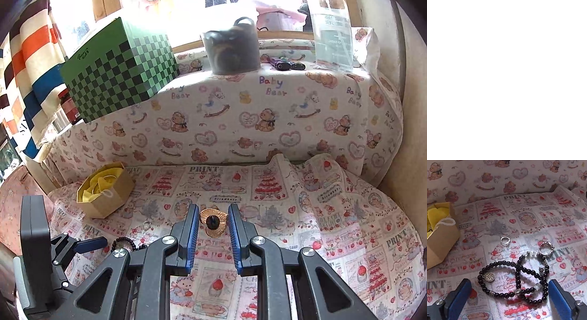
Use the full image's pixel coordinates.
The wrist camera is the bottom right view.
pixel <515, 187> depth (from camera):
0.234 m.
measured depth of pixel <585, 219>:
0.187 m.
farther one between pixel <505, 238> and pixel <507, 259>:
Pixel <505, 238>.
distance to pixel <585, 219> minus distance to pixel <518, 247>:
0.040 m.
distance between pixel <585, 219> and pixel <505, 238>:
0.177 m.
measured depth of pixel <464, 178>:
0.180 m.
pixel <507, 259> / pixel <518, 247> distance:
0.024 m.
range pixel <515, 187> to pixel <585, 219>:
0.174 m.
